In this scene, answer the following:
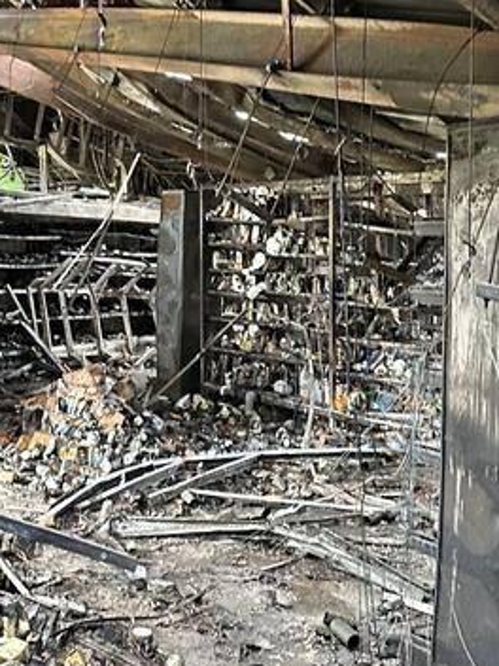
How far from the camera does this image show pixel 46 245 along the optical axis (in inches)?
399

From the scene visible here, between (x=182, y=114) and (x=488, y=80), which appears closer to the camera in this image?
(x=488, y=80)

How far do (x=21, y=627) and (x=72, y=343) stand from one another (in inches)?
242

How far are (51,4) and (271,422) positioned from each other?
474cm

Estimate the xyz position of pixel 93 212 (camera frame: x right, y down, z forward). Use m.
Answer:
(-1.87, -1.44, 10.16)

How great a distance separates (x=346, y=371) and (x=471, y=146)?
4.74 meters

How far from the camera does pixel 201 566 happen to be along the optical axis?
17.2ft

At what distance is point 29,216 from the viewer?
31.3ft

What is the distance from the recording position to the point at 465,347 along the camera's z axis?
376cm

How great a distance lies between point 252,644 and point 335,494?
2391 millimetres

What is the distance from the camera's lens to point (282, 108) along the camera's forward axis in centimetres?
605

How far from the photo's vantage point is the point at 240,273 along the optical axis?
30.0 feet

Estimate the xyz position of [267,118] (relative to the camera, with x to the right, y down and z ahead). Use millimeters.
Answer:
(111, -1560, 6331)

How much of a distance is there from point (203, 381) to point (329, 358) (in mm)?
1603

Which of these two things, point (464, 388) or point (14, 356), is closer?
point (464, 388)

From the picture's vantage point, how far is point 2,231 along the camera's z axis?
9614mm

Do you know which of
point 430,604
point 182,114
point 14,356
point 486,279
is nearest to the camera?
point 486,279

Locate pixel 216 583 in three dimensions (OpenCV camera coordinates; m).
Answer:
(-0.21, 1.41, 5.00)

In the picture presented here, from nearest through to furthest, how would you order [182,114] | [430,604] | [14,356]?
[430,604] < [182,114] < [14,356]

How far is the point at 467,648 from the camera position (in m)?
3.80

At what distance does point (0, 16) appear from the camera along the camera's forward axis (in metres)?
4.92

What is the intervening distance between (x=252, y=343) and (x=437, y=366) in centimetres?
229
